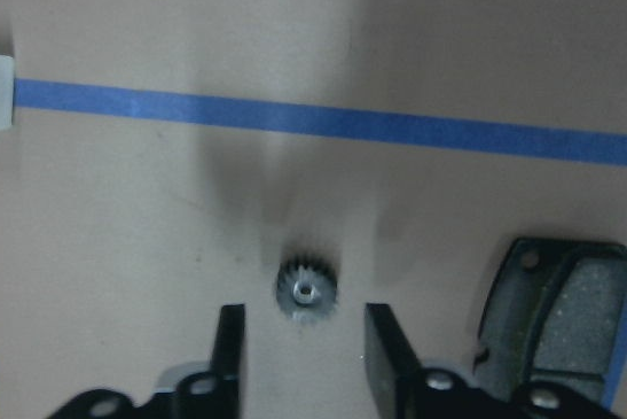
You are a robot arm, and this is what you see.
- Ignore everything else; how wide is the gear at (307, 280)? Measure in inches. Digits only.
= 0.8
